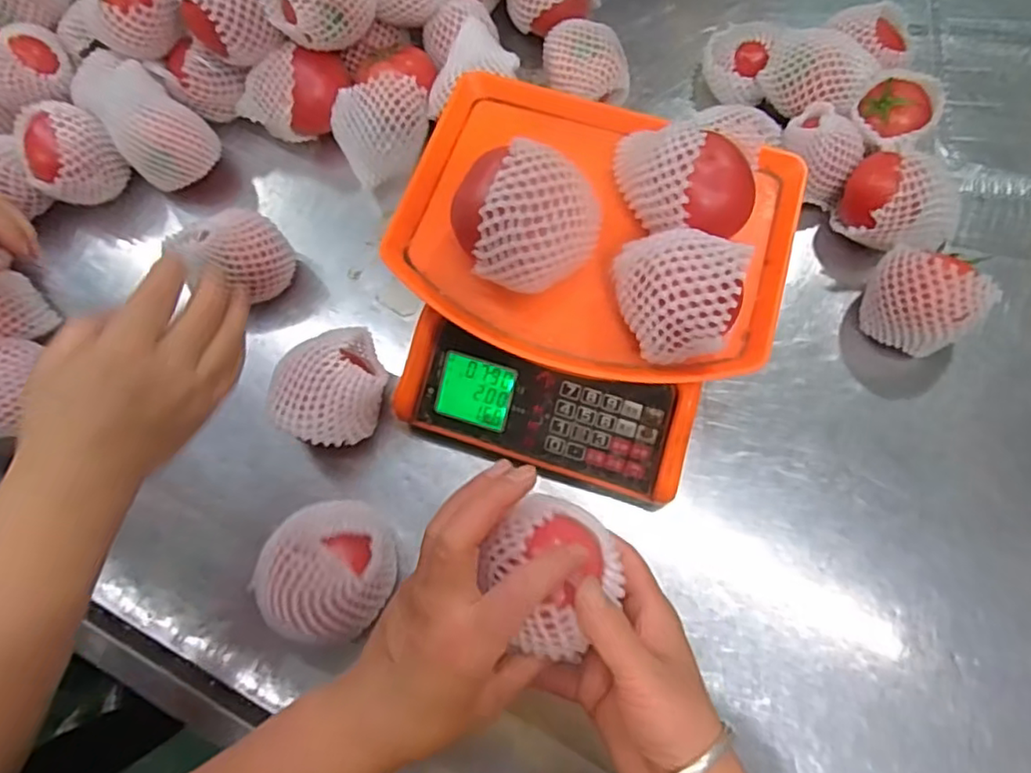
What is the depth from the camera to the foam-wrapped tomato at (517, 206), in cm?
43.1
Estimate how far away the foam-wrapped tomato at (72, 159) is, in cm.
59.3
